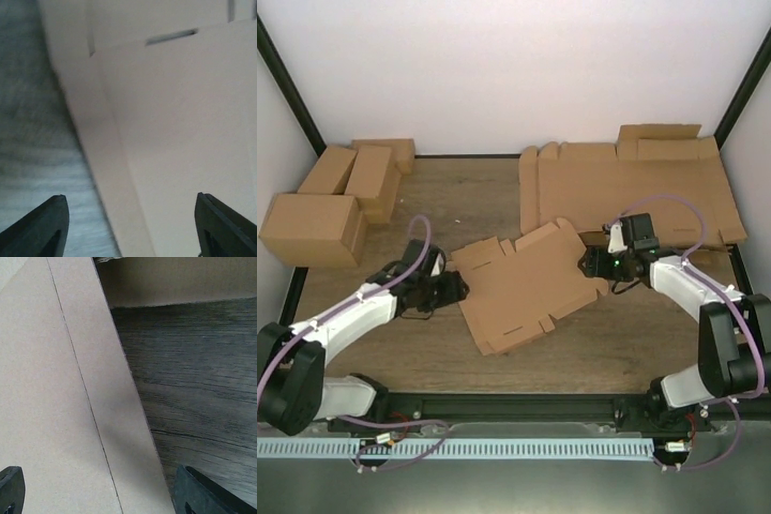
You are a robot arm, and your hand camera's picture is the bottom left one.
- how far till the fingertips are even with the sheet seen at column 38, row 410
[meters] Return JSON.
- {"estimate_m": 0.077}
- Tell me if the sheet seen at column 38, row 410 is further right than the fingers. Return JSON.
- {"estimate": false}
